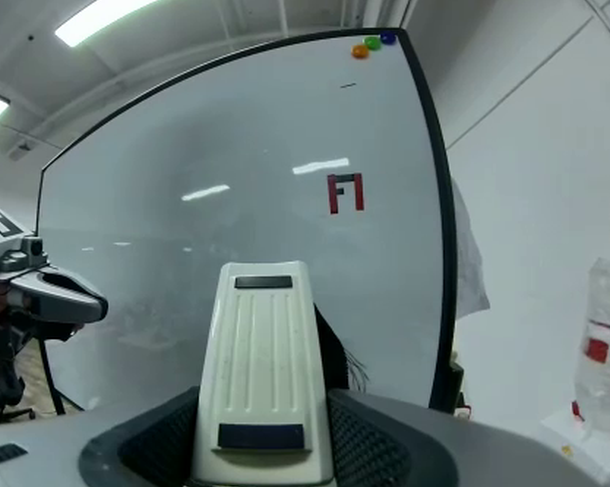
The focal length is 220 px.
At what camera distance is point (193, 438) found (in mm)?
59

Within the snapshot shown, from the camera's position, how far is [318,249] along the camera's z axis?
0.318m

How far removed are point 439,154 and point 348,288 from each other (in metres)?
0.235

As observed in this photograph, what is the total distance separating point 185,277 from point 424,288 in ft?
1.232

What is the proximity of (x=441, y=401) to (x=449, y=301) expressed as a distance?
5.72 inches

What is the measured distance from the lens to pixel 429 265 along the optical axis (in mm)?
292

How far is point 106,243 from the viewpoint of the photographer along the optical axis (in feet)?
1.277

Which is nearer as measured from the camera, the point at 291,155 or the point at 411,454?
the point at 411,454

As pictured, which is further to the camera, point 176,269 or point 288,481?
point 176,269

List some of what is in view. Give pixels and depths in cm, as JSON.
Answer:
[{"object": "eraser", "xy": [261, 370], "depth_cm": 8.1}]

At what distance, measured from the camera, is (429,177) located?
0.306 meters

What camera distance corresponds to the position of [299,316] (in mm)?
100

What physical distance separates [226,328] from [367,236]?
25.5 centimetres

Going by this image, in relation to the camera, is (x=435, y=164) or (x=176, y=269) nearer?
(x=435, y=164)

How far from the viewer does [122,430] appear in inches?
1.29

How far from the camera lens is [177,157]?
1.236 feet

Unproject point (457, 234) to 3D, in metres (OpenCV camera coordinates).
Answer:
(0.222, -0.019, 0.308)

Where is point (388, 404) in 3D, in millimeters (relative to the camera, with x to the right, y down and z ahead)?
(32, 54, 65)
